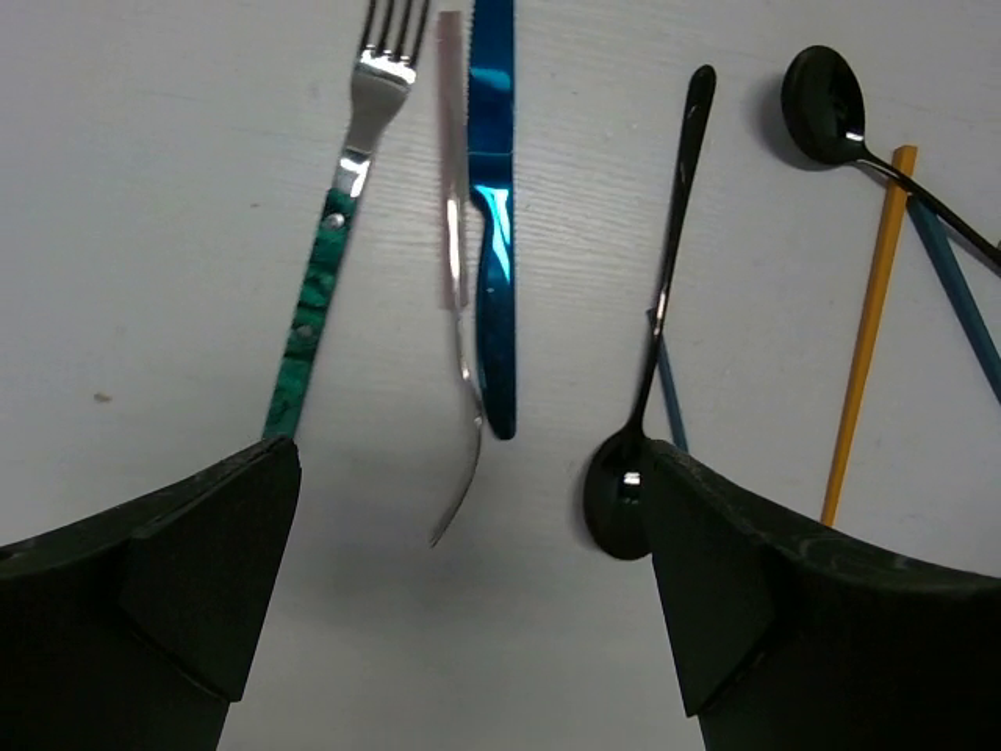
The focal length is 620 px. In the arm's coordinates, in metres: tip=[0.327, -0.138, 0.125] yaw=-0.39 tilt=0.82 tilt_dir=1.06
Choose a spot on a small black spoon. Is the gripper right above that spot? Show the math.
Small black spoon: pixel (613, 520)
Where the gripper would land: (444, 402)
Error right in the image: about 0.069 m
Error up in the image: about -0.049 m
Image right, in the arm's axes = (cos(yaw), sin(yaw)) = (cos(-0.39), sin(-0.39)) = (0.925, -0.380)
Image up, in the arm's axes = (-sin(yaw), cos(yaw)) = (0.380, 0.925)
Move = error right * image right + error up * image up = 0.069 * (0.925, -0.380) + (-0.049) * (0.380, 0.925) = (0.045, -0.072) m
Target = tip + move = (0.327, -0.138) + (0.045, -0.072) = (0.372, -0.210) m
Distance to move = sqrt(0.045^2 + (-0.072)^2) = 0.085 m
Lined up (within 0.02 m)? 0.085 >= 0.02, so no
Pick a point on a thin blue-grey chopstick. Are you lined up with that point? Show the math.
Thin blue-grey chopstick: pixel (929, 227)
Where the gripper would land: (444, 402)
Error right in the image: about 0.215 m
Error up in the image: about 0.077 m
Image right, in the arm's axes = (cos(yaw), sin(yaw)) = (cos(-0.39), sin(-0.39)) = (0.925, -0.380)
Image up, in the arm's axes = (-sin(yaw), cos(yaw)) = (0.380, 0.925)
Move = error right * image right + error up * image up = 0.215 * (0.925, -0.380) + 0.077 * (0.380, 0.925) = (0.228, -0.010) m
Target = tip + move = (0.327, -0.138) + (0.228, -0.010) = (0.555, -0.148) m
Distance to move = sqrt(0.228^2 + (-0.010)^2) = 0.228 m
Lined up (within 0.02 m)? 0.228 >= 0.02, so no
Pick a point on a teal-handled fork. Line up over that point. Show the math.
Teal-handled fork: pixel (383, 77)
Where the gripper would land: (444, 402)
Error right in the image: about -0.024 m
Error up in the image: about 0.133 m
Image right, in the arm's axes = (cos(yaw), sin(yaw)) = (cos(-0.39), sin(-0.39)) = (0.925, -0.380)
Image up, in the arm's axes = (-sin(yaw), cos(yaw)) = (0.380, 0.925)
Move = error right * image right + error up * image up = -0.024 * (0.925, -0.380) + 0.133 * (0.380, 0.925) = (0.028, 0.132) m
Target = tip + move = (0.327, -0.138) + (0.028, 0.132) = (0.355, -0.006) m
Distance to move = sqrt(0.028^2 + 0.132^2) = 0.135 m
Lined up before the move (within 0.02 m)? 0.135 >= 0.02, so no
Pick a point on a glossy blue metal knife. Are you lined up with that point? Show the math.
Glossy blue metal knife: pixel (491, 53)
Where the gripper would land: (444, 402)
Error right in the image: about 0.019 m
Error up in the image: about 0.143 m
Image right, in the arm's axes = (cos(yaw), sin(yaw)) = (cos(-0.39), sin(-0.39)) = (0.925, -0.380)
Image up, in the arm's axes = (-sin(yaw), cos(yaw)) = (0.380, 0.925)
Move = error right * image right + error up * image up = 0.019 * (0.925, -0.380) + 0.143 * (0.380, 0.925) = (0.072, 0.125) m
Target = tip + move = (0.327, -0.138) + (0.072, 0.125) = (0.399, -0.013) m
Distance to move = sqrt(0.072^2 + 0.125^2) = 0.144 m
Lined up (within 0.02 m)? 0.144 >= 0.02, so no
